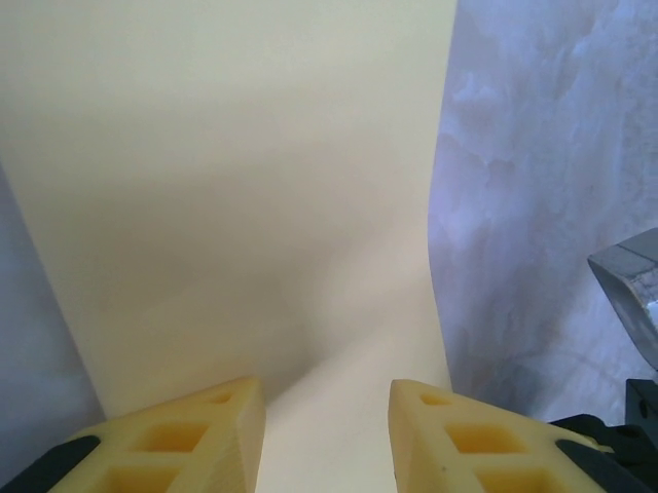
Seen from the camera, which is farther off, the point at (573, 58) or the point at (325, 339)? Reply in plain English.
Answer:
It would be the point at (573, 58).
Need depth of the point at (638, 408) from the camera. A rough figure will do. Reply in plain English.
Answer:
It's 135 millimeters away.
Given 31 millimeters, is the point at (112, 69) nearer the camera than that?
Answer:
Nope.
is the camera less than 200 millimeters away from the point at (240, 50)
Answer:
Yep.
closest to cam between the point at (66, 215) and the point at (529, 296)? Reply in plain English.
Answer:
the point at (66, 215)
need distance the point at (638, 408) to the point at (66, 215)
A rough figure will do. Reply in plain English.
Answer:
It comes to 175 millimeters.
